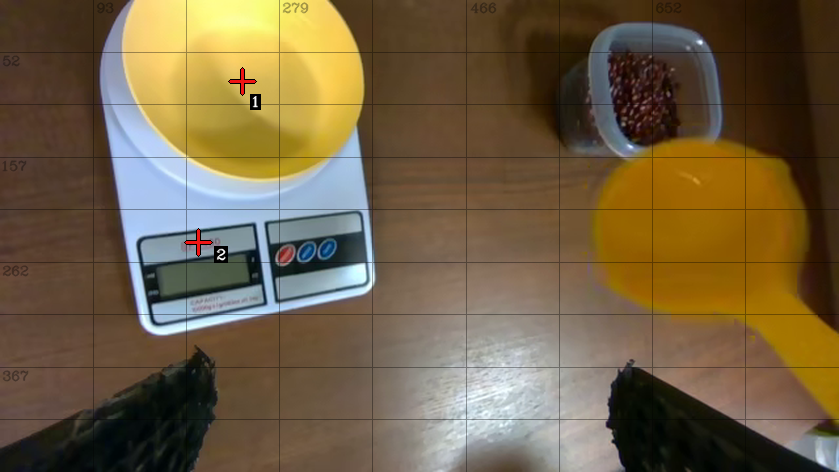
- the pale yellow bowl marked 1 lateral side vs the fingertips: left
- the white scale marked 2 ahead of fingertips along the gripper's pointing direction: 16.6 cm
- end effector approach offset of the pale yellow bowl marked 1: 20.6 cm
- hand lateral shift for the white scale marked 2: left: 13.9 cm
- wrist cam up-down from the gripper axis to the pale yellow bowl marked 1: up: 4.3 cm
